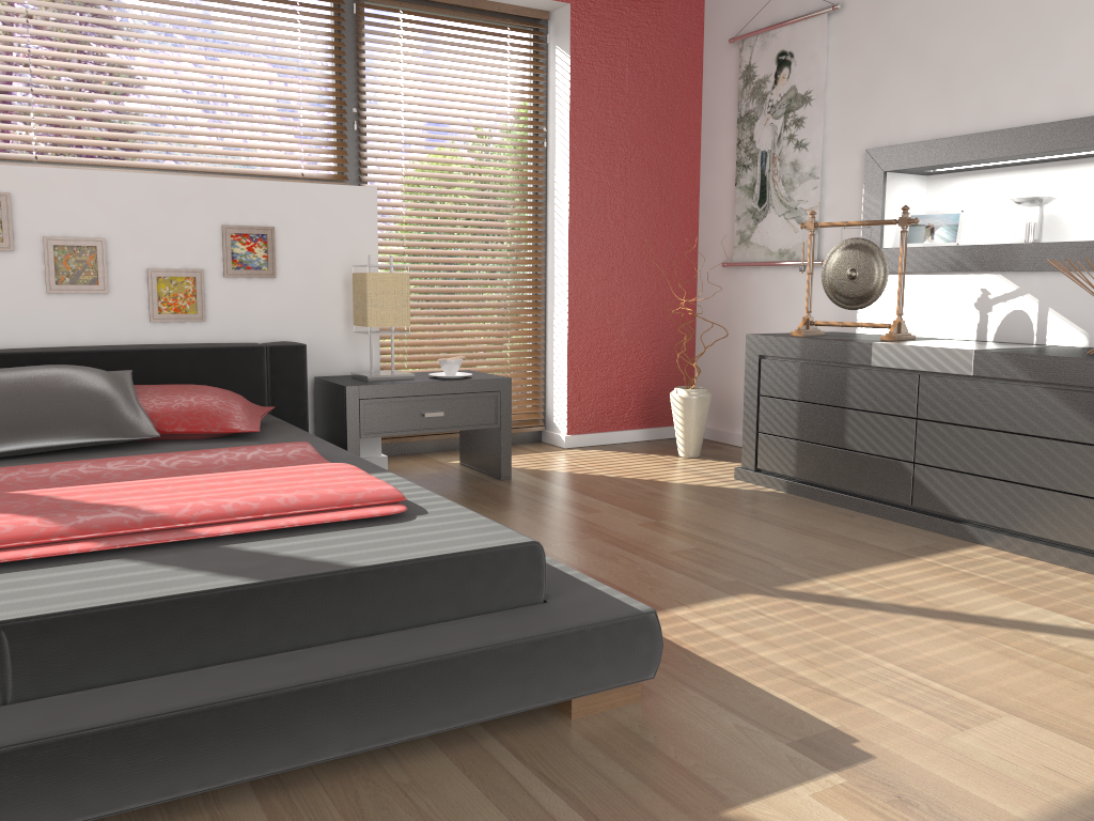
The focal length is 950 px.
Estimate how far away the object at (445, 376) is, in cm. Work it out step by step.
Edges: (428, 376), (472, 374)
Real size ≈ 18.0 cm
Size in pixels = √((472 - 428)² + (376 - 374)²) = 44 px
Distance from the camera = focal length × real size / size in pixels = 950 × 18.0 / 44 = 388.6 cm
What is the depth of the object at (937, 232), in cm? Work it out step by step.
Edges: (908, 230), (959, 230)
Real size ≈ 20.8 cm
Size in pixels = 959 - 908 = 51 px
Distance from the camera = focal length × real size / size in pixels = 950 × 20.8 / 51 = 387.5 cm
